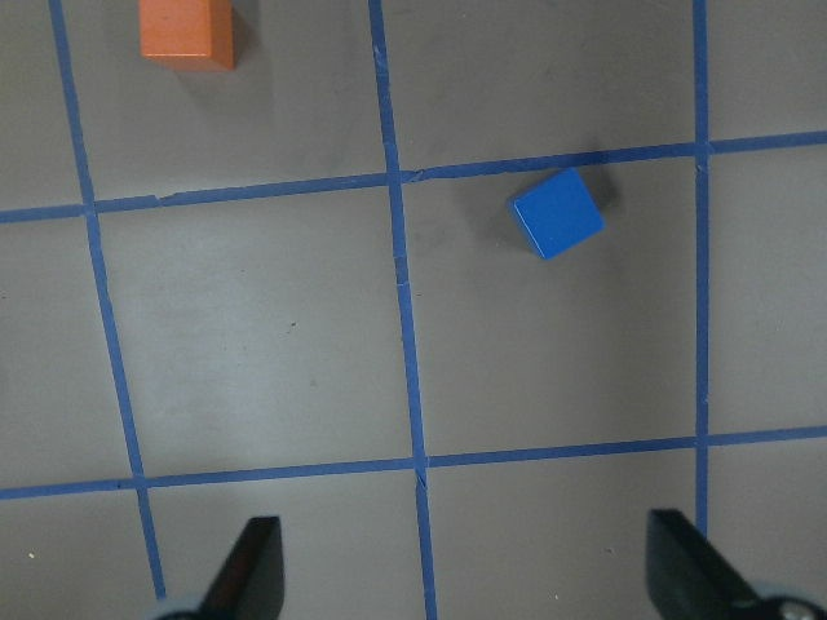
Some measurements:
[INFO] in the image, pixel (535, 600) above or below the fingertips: below
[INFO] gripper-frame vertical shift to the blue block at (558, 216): up: 3.7 in
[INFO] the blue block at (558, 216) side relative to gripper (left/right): right
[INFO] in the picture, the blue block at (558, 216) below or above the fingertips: above
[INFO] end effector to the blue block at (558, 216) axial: 10.9 in
